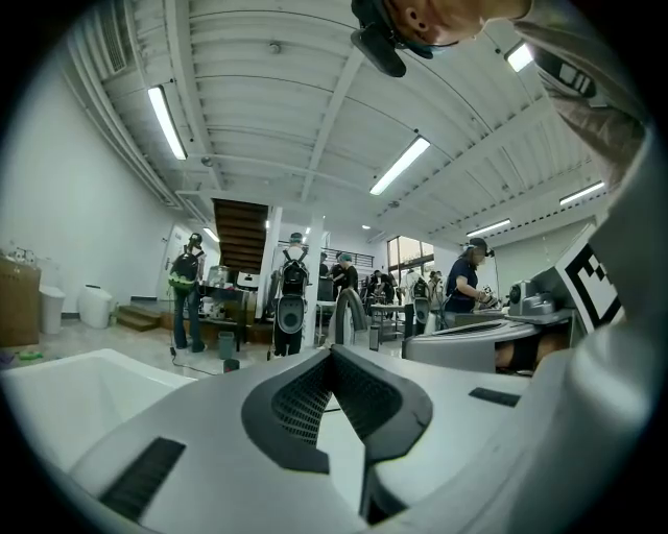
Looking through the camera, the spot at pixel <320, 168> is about 2.388 m away.
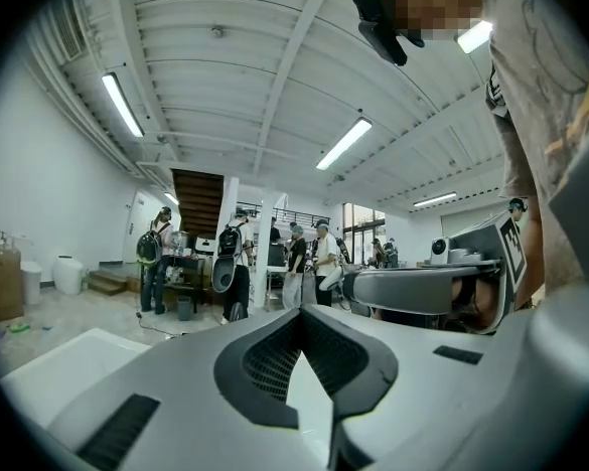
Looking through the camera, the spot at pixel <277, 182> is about 3.397 m away.
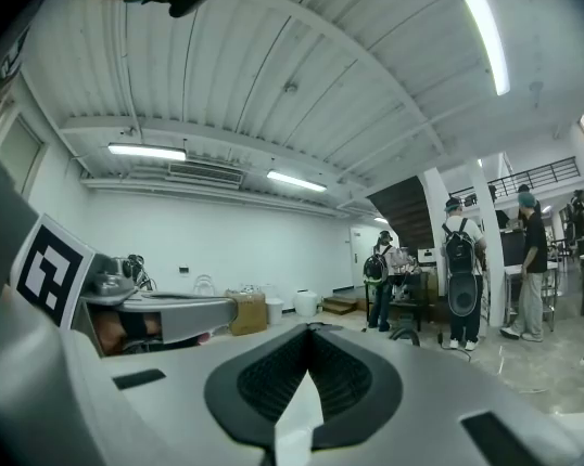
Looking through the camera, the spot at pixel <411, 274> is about 2.026 m away.
